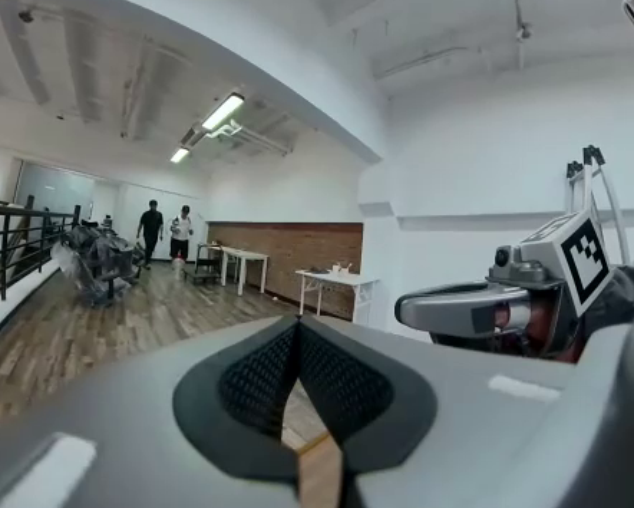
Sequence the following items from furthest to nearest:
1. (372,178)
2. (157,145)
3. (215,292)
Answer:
(157,145) > (215,292) > (372,178)

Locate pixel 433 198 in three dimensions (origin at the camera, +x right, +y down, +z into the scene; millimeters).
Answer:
(1259, -548, 2132)

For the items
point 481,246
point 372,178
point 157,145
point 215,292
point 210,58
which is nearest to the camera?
point 210,58

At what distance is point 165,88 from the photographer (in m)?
2.395

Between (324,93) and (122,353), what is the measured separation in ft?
8.927

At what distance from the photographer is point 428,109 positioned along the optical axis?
6.768 feet

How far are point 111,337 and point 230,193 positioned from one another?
431.6 centimetres

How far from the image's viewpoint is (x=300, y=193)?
11.525ft

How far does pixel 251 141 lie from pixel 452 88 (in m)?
3.234

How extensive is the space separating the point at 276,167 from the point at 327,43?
2702 mm

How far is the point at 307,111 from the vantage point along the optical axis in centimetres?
145.8

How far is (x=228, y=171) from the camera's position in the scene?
5158 mm

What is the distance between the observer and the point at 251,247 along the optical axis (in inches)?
178.22

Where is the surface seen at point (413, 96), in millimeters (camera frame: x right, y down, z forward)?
(1267, -1887, 2148)

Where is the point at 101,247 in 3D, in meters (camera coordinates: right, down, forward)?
(-3.273, 0.059, 2.412)

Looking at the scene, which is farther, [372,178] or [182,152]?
[182,152]

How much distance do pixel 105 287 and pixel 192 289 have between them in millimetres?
1729

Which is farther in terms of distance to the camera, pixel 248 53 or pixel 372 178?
pixel 372 178

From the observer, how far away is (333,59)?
150.3 centimetres

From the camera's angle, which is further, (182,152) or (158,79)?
(182,152)

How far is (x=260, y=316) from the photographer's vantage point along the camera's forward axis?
9.715 ft

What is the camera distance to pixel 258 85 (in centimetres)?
115.3

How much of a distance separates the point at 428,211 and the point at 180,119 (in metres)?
4.781
